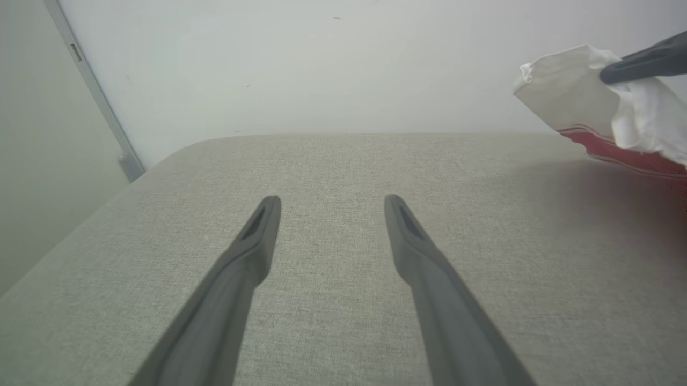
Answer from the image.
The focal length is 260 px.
**Question:** Give me the range from the camera to the pale wall at (321,64).
**Answer:** 533 mm

**Question:** What's the distance from my viewpoint to the spot at pixel (187,177)?
**Answer:** 352 mm

**Question:** Work out how much farther the spot at pixel (291,161) lies from the camera than the spot at pixel (429,323) does.
**Answer:** 294 mm

**Question:** Which sits closer to the camera, the spot at pixel (619,51) or the spot at pixel (66,162), in this frame?
**Answer:** The spot at pixel (619,51)

**Question:** How far is the spot at pixel (426,60) from where the picture was taken?
**Answer:** 501 mm

**Question:** So how far away from us is the spot at pixel (503,18) in this picture?
**Answer:** 444 mm

**Question:** How far apart are the spot at pixel (187,177) and the pale wall at (321,64) in real space, point to point?
**Answer:** 341 mm

